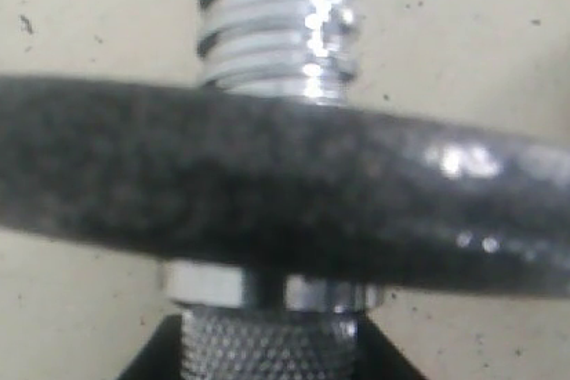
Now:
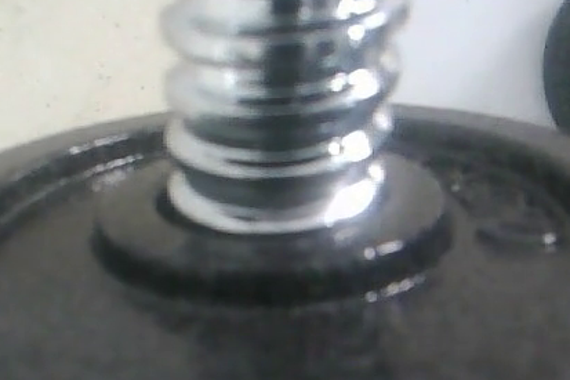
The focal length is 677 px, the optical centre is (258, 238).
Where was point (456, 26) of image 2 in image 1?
out of view
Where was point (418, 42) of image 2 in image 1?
out of view
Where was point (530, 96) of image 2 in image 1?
out of view
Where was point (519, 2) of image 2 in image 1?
out of view
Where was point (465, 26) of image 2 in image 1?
out of view
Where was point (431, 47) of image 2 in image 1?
out of view
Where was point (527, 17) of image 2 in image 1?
out of view
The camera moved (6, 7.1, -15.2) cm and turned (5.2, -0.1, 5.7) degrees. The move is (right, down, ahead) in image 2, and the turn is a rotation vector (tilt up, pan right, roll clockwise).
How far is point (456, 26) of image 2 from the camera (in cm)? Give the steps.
In image 1: out of view, so can't triangulate
Estimated depth ≈ 27.4 cm
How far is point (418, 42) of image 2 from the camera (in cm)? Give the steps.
In image 1: out of view, so can't triangulate
Estimated depth ≈ 27.6 cm
